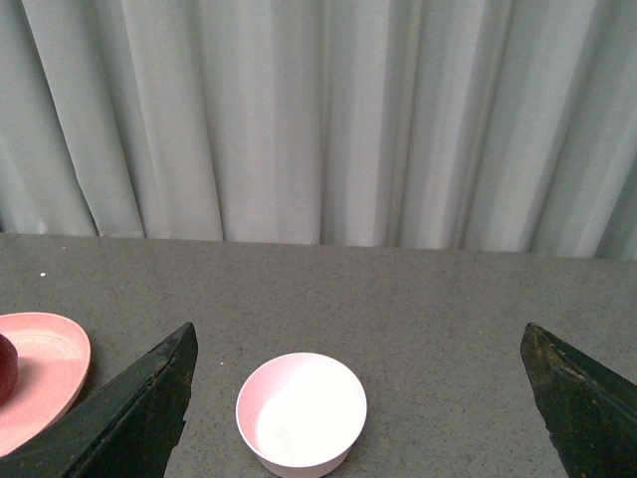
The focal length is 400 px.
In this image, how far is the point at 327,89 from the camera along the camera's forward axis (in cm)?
59.2

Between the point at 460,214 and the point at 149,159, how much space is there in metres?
0.533

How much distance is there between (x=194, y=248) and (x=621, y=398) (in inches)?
26.37

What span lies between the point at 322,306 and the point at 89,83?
45.7 centimetres

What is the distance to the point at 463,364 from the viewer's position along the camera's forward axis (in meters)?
0.468

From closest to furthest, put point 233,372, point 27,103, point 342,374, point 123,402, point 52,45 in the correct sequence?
1. point 123,402
2. point 342,374
3. point 233,372
4. point 52,45
5. point 27,103

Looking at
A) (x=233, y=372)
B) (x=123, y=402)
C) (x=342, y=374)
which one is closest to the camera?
(x=123, y=402)

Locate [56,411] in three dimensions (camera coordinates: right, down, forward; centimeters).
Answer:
(-25.1, 16.0, 37.5)

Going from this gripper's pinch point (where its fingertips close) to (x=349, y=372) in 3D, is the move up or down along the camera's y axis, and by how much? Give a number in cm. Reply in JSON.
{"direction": "down", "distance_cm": 10.8}

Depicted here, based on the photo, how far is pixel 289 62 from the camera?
0.543m

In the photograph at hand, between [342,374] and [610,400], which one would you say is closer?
[610,400]

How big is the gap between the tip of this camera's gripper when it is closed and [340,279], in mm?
515

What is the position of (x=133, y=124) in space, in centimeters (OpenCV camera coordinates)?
(-28.7, -18.4, 61.0)

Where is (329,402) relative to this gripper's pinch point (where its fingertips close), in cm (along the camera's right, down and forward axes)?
(0.4, 14.5, 31.6)

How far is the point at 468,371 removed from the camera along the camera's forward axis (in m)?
0.459

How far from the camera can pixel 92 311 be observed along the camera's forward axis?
1.790 feet

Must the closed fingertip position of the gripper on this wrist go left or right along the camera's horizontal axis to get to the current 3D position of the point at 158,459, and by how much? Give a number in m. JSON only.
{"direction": "left", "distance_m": 0.041}

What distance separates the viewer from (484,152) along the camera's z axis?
0.661m

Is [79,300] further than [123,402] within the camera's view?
Yes

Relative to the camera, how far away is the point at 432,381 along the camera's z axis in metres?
0.447

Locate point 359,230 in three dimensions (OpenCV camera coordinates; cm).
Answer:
(7.1, -2.3, 69.4)

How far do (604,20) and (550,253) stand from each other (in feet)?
1.243

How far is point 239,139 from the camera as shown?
0.613m

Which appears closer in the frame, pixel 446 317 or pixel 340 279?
pixel 446 317

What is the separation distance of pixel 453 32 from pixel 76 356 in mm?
635

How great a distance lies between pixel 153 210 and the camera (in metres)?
0.687

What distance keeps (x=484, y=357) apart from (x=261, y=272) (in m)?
0.339
